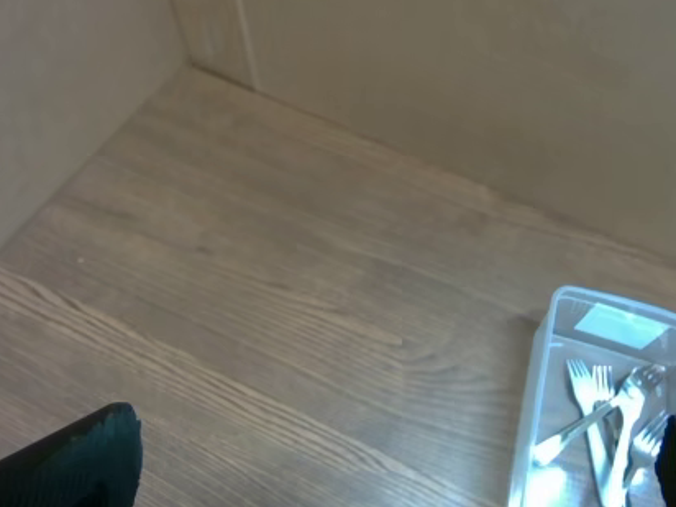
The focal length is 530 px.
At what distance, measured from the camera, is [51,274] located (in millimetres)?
660

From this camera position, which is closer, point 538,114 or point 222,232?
point 538,114

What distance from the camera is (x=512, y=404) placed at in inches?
22.59

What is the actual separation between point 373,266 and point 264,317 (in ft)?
0.467

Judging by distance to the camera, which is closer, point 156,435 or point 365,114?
point 156,435

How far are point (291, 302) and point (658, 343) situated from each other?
418 millimetres

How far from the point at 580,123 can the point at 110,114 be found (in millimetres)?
594

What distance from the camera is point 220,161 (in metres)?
0.743

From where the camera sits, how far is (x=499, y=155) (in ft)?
2.158

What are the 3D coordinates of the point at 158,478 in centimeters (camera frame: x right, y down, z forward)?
(-17.2, 21.9, 54.7)

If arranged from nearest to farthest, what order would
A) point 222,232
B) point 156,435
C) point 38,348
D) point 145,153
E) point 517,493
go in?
point 517,493
point 156,435
point 38,348
point 222,232
point 145,153

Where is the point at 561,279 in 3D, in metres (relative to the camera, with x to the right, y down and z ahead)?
(0.285, 0.033, 0.648)

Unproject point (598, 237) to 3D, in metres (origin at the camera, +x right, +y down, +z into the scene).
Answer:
(0.351, -0.022, 0.679)

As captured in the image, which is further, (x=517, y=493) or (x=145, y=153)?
(x=145, y=153)

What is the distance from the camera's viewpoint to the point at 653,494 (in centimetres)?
52.1

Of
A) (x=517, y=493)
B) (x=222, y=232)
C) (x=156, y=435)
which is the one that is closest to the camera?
(x=517, y=493)

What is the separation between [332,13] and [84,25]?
0.282 m

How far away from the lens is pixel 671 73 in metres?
0.455

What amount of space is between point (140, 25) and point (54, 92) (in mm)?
147

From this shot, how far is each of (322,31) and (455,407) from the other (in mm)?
462

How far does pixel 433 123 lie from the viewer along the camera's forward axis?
2.204ft

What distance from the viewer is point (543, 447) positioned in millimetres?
546

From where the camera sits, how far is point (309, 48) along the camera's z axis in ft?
2.209
